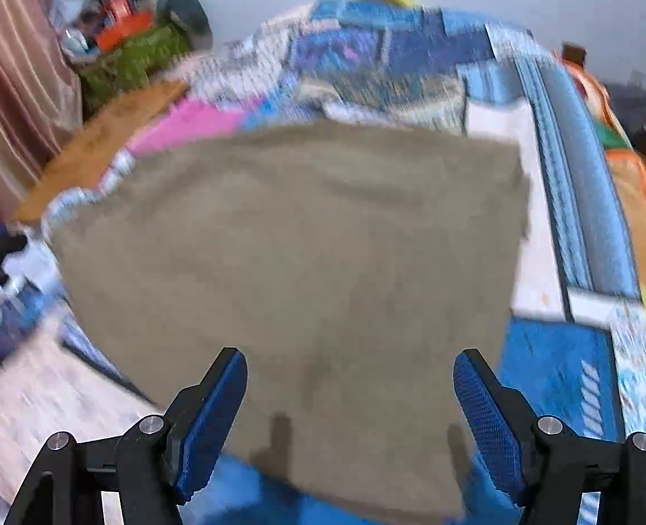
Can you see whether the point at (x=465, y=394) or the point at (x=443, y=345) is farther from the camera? the point at (x=443, y=345)
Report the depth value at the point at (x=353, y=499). 136 millimeters
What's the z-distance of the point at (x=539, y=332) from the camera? 206 millimeters
